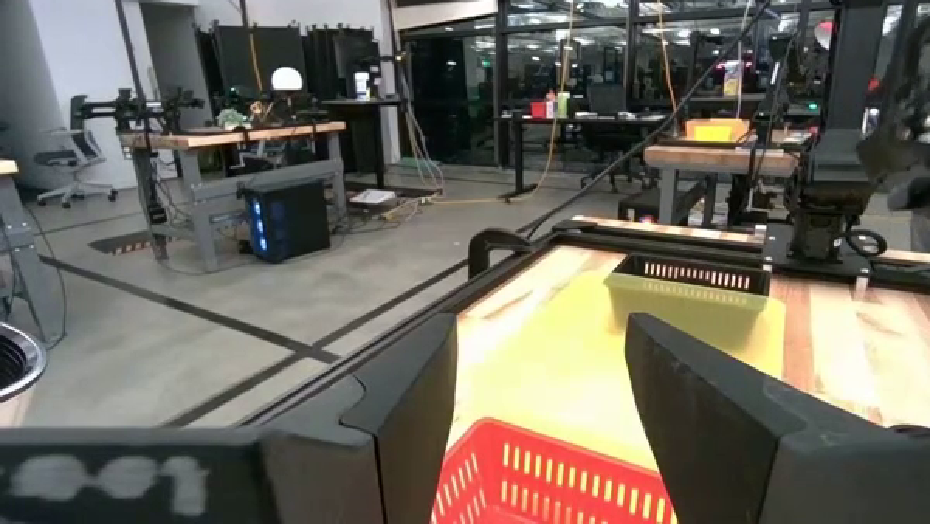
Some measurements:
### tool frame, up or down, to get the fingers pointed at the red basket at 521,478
Down.

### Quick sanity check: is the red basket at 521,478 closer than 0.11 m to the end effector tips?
Nope.

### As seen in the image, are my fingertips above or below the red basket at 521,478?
Above.

